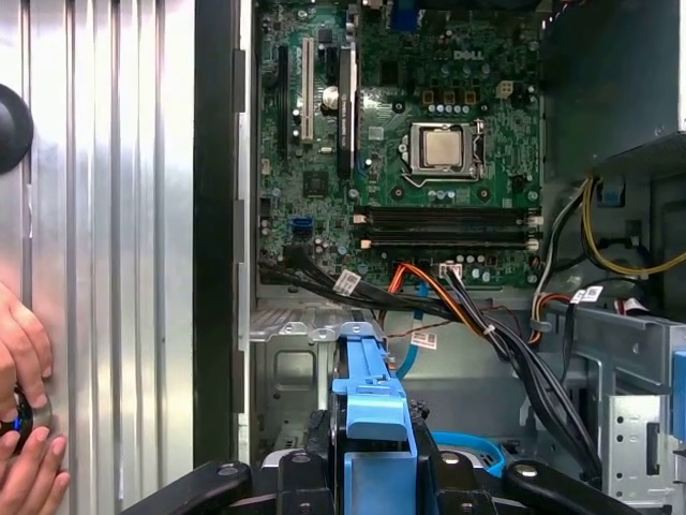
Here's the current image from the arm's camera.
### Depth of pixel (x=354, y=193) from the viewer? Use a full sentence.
The depth of pixel (x=354, y=193) is 36.3 centimeters.

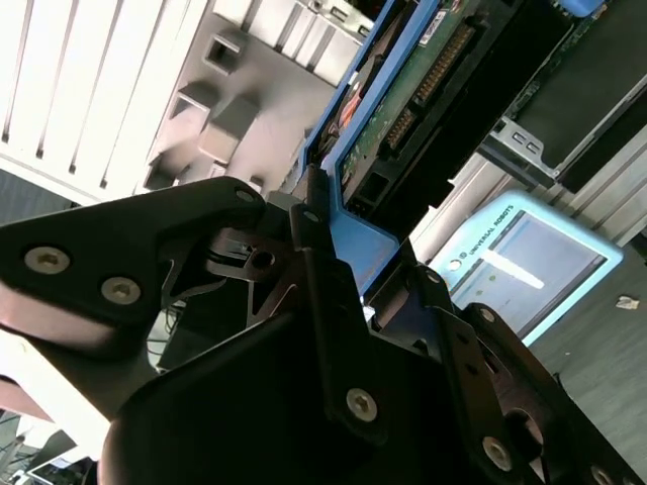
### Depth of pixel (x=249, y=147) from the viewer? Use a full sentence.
The depth of pixel (x=249, y=147) is 47.6 centimeters.

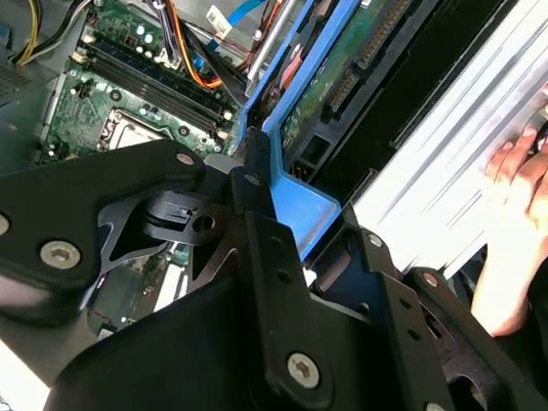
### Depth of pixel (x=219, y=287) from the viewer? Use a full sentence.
The depth of pixel (x=219, y=287) is 8.3 centimeters.

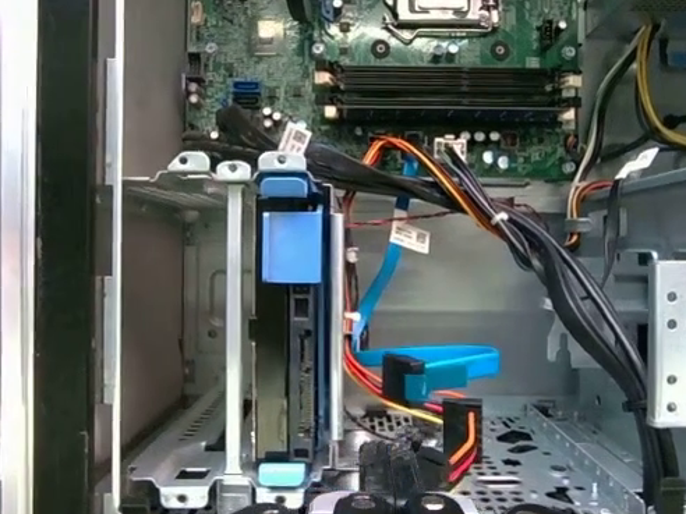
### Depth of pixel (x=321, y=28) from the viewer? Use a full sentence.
The depth of pixel (x=321, y=28) is 34.3 centimeters.

